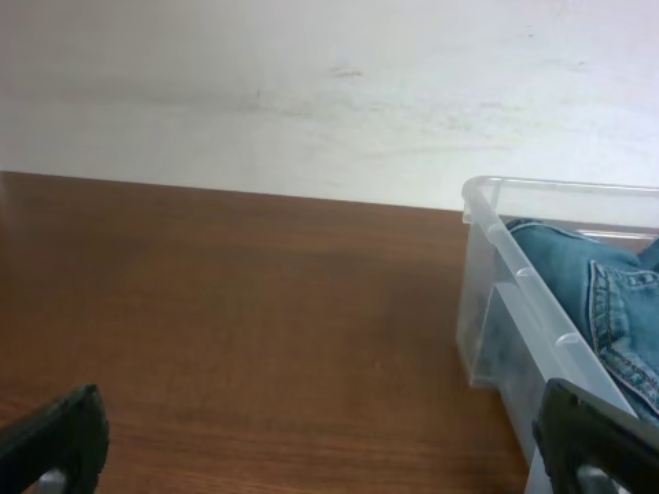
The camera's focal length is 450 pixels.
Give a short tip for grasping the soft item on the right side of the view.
Pinch a fold of the denim and lift
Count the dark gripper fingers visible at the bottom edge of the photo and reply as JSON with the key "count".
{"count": 2}
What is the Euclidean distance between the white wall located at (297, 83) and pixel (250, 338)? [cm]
The real-world distance between the white wall located at (297, 83) and pixel (250, 338) is approximately 34.2cm.
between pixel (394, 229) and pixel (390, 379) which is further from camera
Between pixel (394, 229) and pixel (390, 379), the more distant from the lens is pixel (394, 229).
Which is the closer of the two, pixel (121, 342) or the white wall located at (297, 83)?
Looking at pixel (121, 342) and the white wall located at (297, 83), the camera sits closer to pixel (121, 342).
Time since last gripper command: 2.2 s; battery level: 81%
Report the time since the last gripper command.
2.2 s
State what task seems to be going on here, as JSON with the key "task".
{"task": "moving denim clothing into or out of a clear plastic bin"}
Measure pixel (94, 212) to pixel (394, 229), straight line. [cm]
The distance of pixel (94, 212) from pixel (394, 229) is about 37.8cm.
